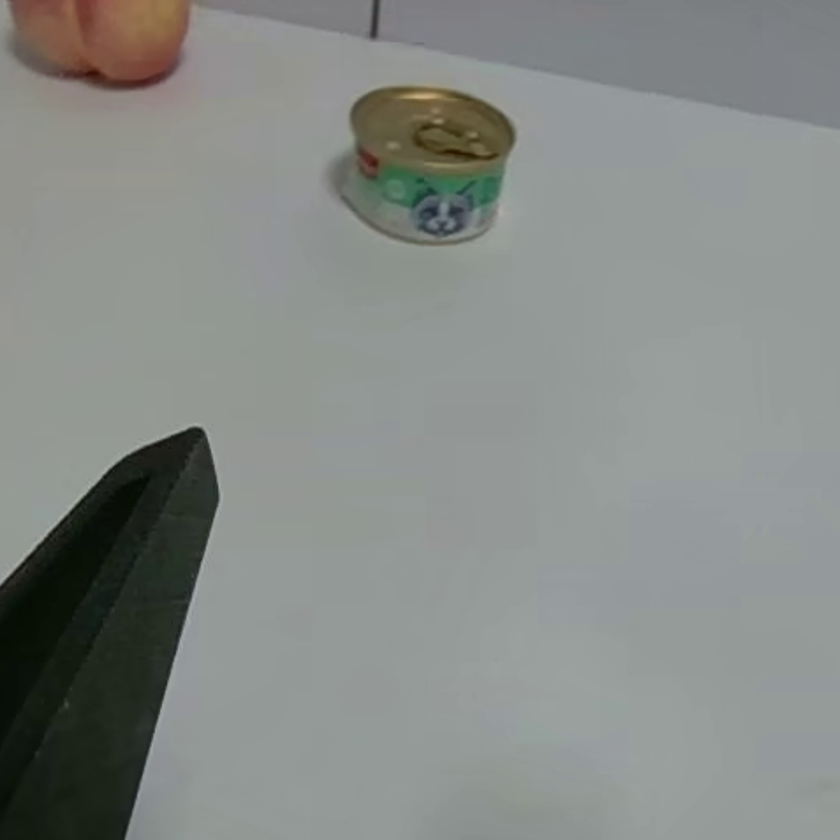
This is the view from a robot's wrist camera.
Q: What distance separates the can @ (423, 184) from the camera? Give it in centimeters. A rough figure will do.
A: 45
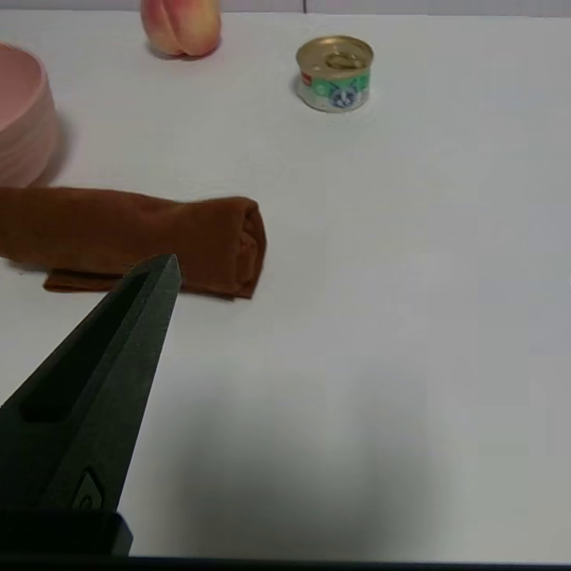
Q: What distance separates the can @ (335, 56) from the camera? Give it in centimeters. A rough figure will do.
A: 45
